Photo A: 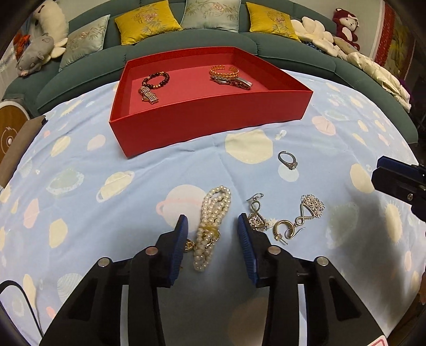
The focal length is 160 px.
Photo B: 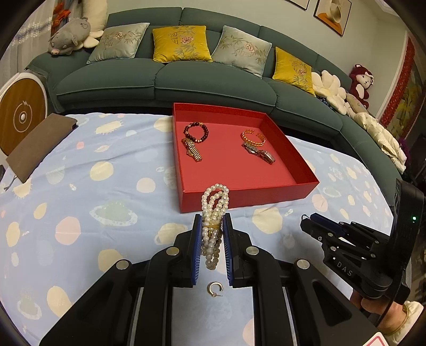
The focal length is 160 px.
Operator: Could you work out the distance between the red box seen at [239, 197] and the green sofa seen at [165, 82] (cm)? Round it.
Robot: 77
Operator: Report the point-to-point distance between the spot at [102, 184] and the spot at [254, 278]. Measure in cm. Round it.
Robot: 24
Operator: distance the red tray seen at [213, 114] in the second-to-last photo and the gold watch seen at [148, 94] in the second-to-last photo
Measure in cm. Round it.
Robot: 13
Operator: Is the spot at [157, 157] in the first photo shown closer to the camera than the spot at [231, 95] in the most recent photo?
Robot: yes
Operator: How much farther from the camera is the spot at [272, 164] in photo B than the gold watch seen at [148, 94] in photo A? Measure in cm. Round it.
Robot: 12
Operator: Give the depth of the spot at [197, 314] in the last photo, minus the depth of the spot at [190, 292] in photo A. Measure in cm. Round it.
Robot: 4
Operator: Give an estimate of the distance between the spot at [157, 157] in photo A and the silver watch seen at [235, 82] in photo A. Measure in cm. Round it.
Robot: 19
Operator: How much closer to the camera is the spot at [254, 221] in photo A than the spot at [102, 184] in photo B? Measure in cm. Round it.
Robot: 9
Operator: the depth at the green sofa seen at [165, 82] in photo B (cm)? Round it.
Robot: 72
